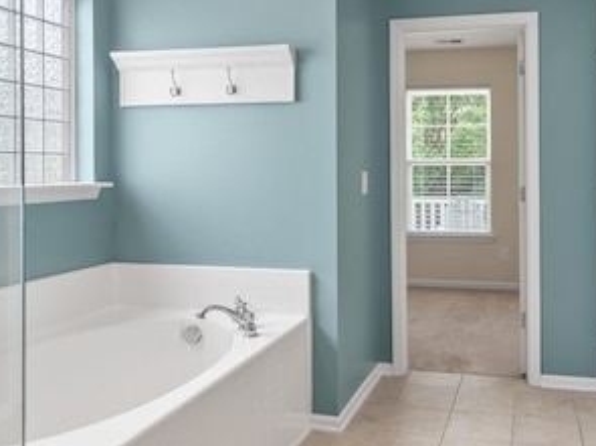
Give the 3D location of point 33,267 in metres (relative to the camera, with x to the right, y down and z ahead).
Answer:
(-1.14, 0.19, 2.89)

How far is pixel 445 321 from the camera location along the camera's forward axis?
4945mm

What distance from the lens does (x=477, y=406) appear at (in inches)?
125

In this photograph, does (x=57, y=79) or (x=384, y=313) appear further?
(x=384, y=313)

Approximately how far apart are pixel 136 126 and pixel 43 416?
140 centimetres

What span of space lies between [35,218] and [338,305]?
1399 mm

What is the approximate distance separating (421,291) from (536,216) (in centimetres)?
287

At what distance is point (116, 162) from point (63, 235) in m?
0.47

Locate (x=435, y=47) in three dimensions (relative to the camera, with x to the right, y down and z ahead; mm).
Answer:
(1388, -1765, 5931)

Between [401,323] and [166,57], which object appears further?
[401,323]

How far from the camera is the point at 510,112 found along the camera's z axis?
5.88 meters

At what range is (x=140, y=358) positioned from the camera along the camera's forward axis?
116 inches

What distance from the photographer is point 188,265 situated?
318cm

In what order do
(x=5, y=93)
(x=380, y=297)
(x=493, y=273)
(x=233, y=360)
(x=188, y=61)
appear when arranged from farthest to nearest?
(x=493, y=273) > (x=380, y=297) > (x=188, y=61) > (x=233, y=360) > (x=5, y=93)

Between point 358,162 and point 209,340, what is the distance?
1167mm

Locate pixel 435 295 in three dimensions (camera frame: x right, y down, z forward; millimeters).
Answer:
(1367, 708, 5938)

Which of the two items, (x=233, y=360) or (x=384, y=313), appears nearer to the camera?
(x=233, y=360)

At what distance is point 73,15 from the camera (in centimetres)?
316

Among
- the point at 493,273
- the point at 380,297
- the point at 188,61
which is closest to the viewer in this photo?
the point at 188,61

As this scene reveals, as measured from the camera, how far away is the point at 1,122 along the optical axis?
5.12 ft

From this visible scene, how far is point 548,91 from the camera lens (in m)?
3.29

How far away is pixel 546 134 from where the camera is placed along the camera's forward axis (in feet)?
10.9

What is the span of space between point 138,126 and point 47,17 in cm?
64
